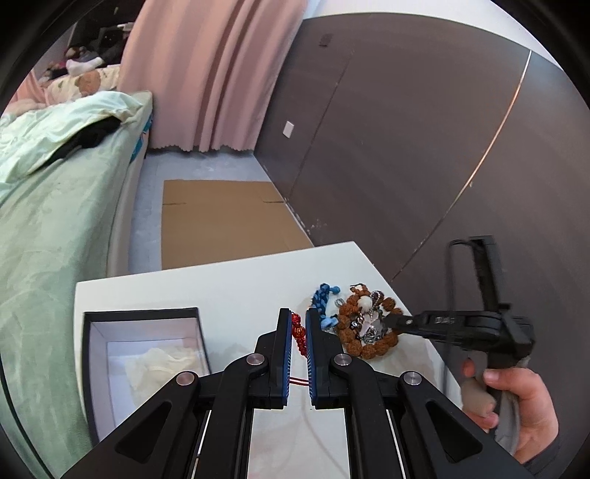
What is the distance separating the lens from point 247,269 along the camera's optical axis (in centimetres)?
28.8

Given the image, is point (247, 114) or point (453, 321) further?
point (247, 114)

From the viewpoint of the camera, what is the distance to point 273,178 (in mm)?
1406

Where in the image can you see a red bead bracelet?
[299, 332]

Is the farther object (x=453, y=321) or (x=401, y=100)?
(x=401, y=100)

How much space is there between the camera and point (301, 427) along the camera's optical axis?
17.2cm

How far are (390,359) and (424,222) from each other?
50.7 cm

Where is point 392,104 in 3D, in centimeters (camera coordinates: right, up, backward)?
(34.4, 54.1, -62.5)

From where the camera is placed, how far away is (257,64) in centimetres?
104.2

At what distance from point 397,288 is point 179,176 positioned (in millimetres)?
1257

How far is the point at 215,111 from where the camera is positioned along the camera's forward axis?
1168 mm

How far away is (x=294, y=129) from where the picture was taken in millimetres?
1154

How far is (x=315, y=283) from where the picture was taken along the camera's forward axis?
311 mm

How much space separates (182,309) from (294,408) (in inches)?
5.50

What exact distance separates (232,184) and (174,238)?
0.563m

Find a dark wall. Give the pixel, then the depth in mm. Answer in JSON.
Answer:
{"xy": [406, 146], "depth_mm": 624}

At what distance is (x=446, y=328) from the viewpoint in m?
0.165

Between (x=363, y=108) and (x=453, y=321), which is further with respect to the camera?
(x=363, y=108)

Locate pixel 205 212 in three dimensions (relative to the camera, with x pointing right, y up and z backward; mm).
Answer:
(-435, 208, -1011)

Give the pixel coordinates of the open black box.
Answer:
[86,331]
